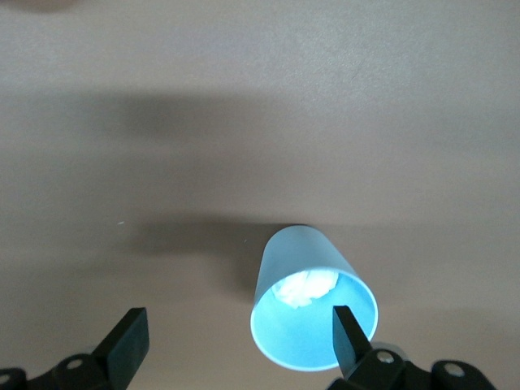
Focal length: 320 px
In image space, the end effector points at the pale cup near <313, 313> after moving down.
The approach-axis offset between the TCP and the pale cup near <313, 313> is 7 cm.
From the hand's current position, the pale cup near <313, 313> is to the right.
